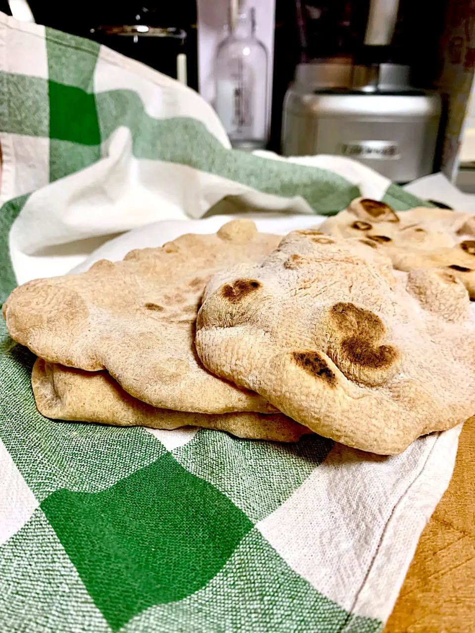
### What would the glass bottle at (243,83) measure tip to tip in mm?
It's 171 millimeters long.

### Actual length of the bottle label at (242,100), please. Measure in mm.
Around 86 millimeters, longest side.

